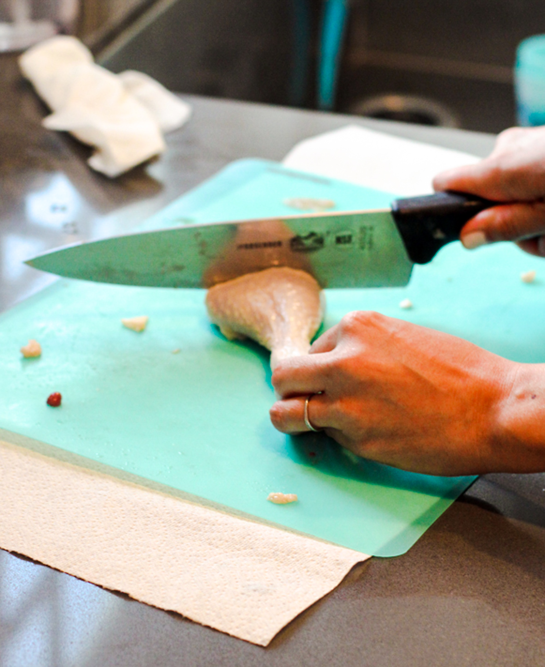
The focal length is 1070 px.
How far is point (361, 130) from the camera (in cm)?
81.4
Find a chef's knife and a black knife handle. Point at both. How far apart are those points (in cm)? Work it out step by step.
Chef's knife: at (277, 245), depth ~ 59.7 cm
Black knife handle: at (434, 220), depth ~ 57.8 cm
Difference in the image plane ~ 8.6 cm
Depth difference = 59.7 - 57.8 = 1.9 cm
Distance = sqrt(difference in the image plane**2 + depth difference**2) = sqrt(8.6**2 + 1.9**2) = 8.8 cm
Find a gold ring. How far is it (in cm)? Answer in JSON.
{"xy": [306, 415], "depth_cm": 50.5}
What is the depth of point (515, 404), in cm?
47.7
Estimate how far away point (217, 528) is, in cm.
48.2
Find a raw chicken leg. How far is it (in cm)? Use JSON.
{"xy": [269, 309], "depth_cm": 57.5}
